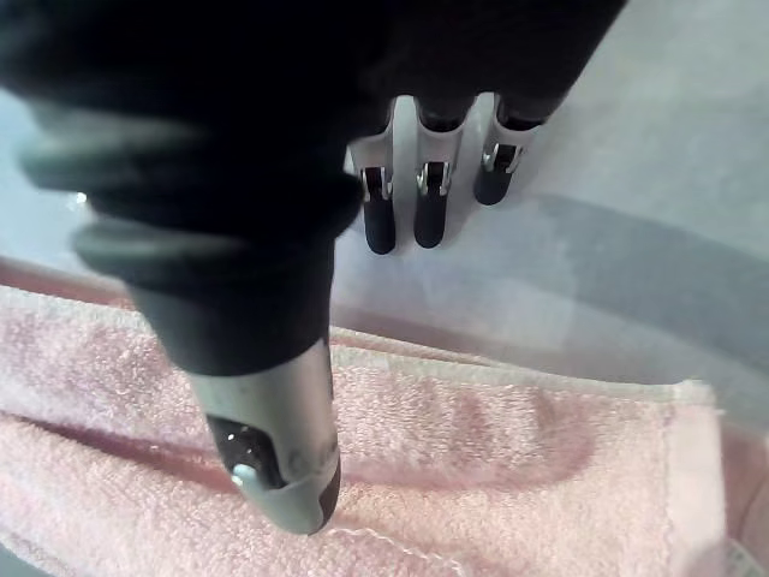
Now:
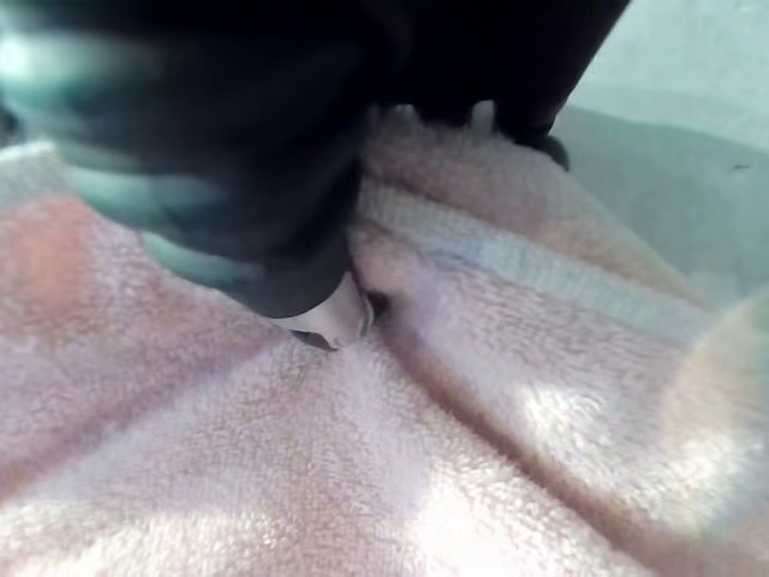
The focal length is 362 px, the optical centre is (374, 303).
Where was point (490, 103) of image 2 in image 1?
moved
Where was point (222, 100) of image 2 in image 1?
on the gripper
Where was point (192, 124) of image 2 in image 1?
on the gripper
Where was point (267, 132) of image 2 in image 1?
on the gripper
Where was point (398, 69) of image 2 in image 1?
on the gripper
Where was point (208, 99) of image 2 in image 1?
on the gripper
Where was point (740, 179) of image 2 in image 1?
out of view
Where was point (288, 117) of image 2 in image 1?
on the gripper
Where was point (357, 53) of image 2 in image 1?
on the gripper
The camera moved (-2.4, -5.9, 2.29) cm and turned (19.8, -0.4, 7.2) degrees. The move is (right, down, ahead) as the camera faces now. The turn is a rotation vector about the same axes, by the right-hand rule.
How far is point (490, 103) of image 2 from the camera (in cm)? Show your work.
Same point in image 1: it moved, so can't triangulate
Estimated depth: about 9.3 cm
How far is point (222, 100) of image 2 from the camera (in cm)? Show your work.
Same point in image 1: it moves with the camera, so can't triangulate
Estimated depth: about 4.3 cm
